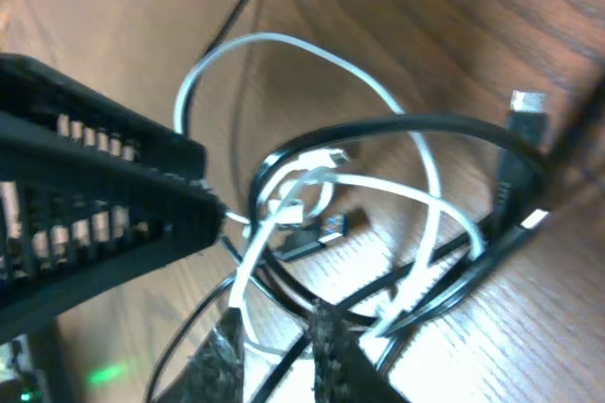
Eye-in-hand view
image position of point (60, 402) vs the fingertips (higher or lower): Lower.
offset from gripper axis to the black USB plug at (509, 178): Right: 3.3 inches; up: 1.0 inches.
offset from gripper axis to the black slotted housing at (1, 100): Left: 3.5 inches; up: 2.0 inches.
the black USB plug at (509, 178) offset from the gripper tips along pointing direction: 2.0 inches.
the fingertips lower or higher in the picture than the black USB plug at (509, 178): Lower.
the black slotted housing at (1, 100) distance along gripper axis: 2.2 inches.
